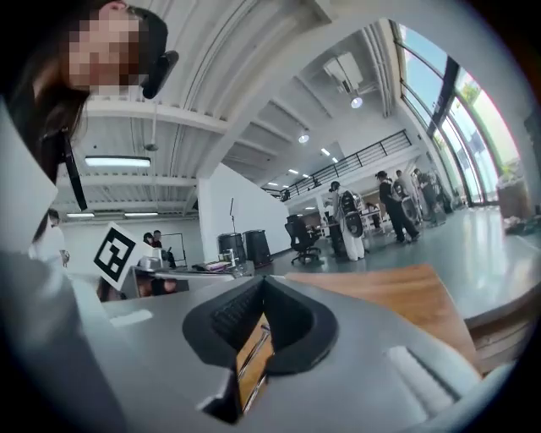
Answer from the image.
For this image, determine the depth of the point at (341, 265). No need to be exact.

199 cm

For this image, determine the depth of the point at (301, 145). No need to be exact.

662 cm

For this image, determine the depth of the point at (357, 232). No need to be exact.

185 cm

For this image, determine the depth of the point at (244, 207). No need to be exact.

389 cm

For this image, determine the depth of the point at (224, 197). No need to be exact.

339 cm

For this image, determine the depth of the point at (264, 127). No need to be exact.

535 cm

